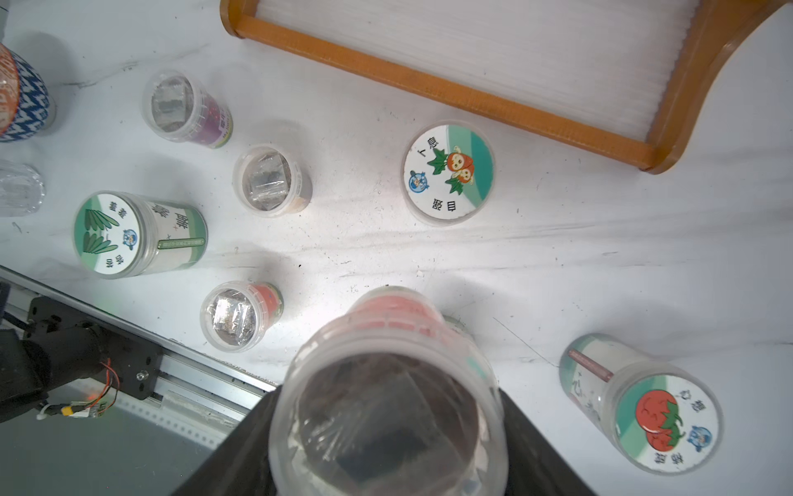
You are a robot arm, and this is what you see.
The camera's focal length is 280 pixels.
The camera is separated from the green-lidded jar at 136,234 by 271 millimeters.
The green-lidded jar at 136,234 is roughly 74 millimeters across.
